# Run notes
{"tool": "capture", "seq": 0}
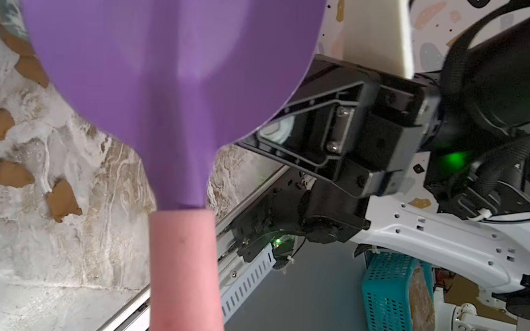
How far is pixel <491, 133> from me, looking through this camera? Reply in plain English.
Estimated at 0.271 m.

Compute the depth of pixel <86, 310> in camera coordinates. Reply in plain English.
The depth is 0.300 m.

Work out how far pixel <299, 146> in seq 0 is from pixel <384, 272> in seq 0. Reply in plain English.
Around 0.697 m.

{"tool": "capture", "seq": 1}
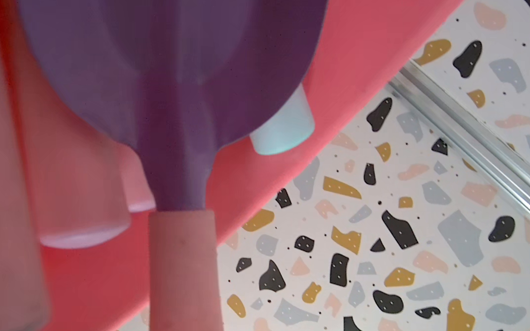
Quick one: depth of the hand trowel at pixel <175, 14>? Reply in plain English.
0.079 m.

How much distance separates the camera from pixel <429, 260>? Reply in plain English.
Pixel <429, 260> sits about 0.512 m away.

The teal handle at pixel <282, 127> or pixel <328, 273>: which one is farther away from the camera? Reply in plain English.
Pixel <328, 273>, I'd say.

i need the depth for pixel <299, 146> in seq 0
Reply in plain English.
Roughly 0.238 m from the viewpoint.

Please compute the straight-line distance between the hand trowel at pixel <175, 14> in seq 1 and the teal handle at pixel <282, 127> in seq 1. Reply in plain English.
Around 0.061 m.

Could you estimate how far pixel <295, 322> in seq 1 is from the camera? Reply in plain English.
I'd estimate 0.475 m.

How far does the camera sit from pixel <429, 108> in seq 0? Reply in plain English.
Around 0.219 m.

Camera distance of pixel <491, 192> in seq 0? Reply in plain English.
Its depth is about 0.312 m.

